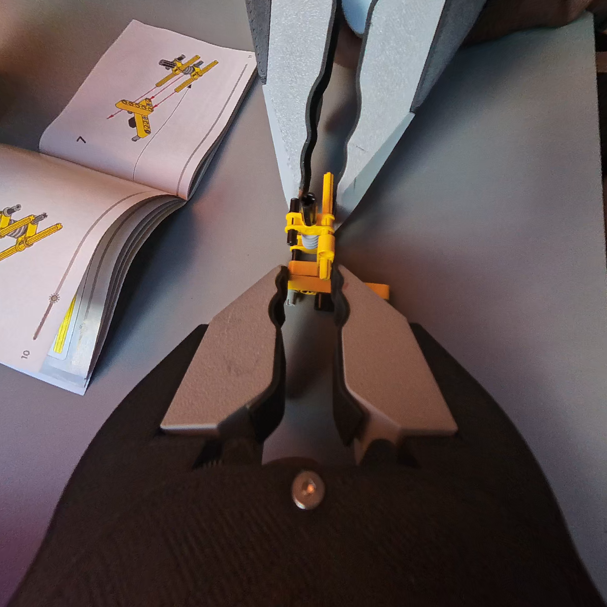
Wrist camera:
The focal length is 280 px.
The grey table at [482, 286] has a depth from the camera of 0.15 m.
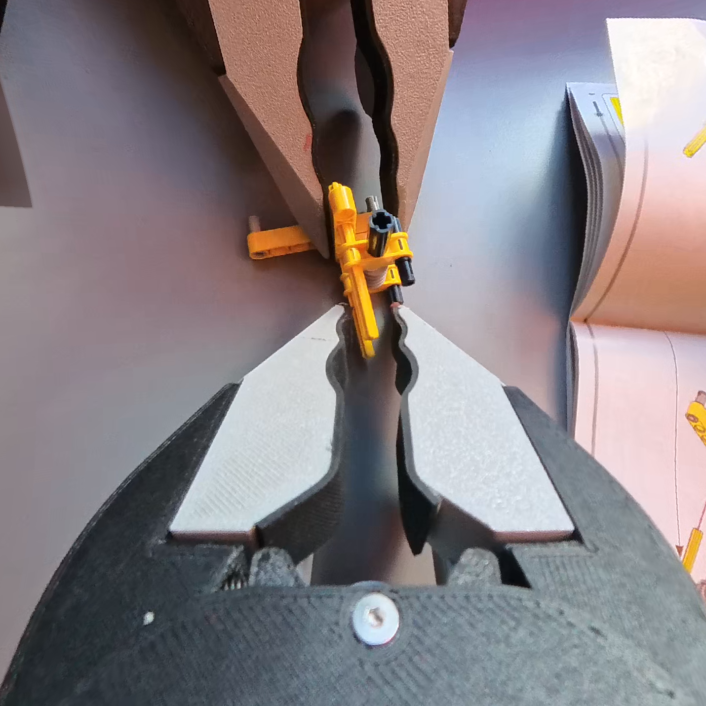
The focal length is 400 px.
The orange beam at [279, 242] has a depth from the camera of 0.15 m.
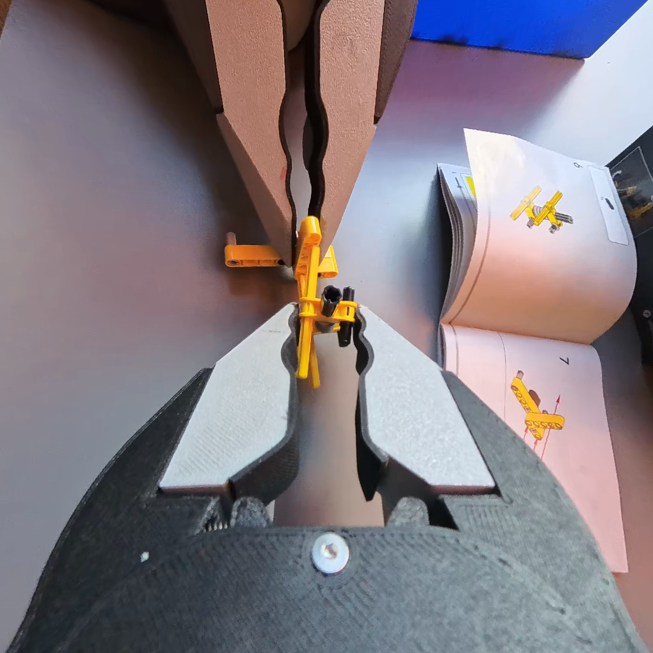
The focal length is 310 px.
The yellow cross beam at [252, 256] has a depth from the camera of 0.15 m.
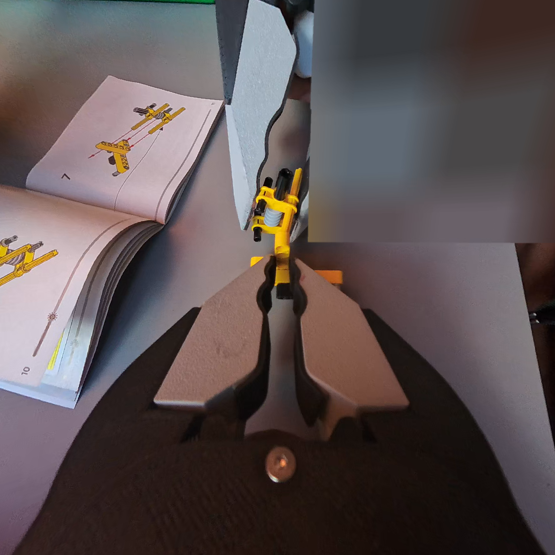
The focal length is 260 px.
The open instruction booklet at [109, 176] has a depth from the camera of 0.19 m.
